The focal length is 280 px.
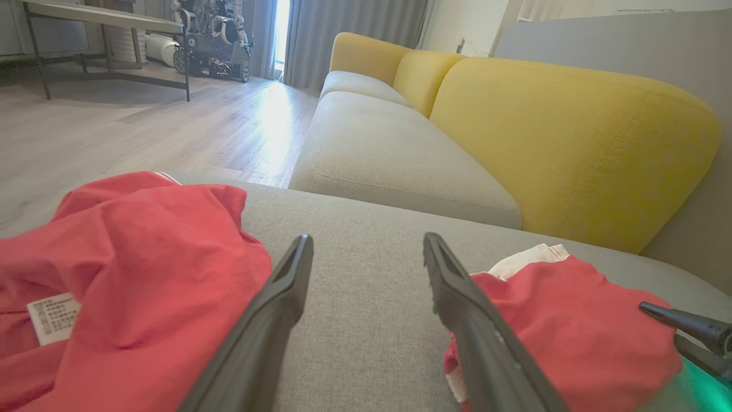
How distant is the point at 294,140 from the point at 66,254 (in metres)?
1.66

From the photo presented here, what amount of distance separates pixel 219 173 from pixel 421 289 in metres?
1.13

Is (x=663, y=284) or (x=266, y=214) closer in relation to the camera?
(x=266, y=214)

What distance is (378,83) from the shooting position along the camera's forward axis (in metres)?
2.22

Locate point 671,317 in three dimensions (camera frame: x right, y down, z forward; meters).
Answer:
(0.290, 0.094, 0.249)

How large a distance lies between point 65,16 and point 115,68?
1168mm

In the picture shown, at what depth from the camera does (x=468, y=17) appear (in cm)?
198.9

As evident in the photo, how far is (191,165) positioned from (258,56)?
104.02 inches

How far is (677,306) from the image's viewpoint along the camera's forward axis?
355mm

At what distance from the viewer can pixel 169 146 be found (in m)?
1.24

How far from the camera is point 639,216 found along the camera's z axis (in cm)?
62.4

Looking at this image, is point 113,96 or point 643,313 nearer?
point 643,313

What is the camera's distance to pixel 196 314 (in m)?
0.16

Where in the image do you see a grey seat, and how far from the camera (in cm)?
[389, 154], 68.4 cm

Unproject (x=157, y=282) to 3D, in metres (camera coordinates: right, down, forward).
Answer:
(-0.129, 0.040, 0.169)

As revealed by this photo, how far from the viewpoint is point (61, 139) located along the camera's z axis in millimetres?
1077

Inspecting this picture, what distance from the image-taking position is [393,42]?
3.22 m

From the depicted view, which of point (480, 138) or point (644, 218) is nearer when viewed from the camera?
point (644, 218)
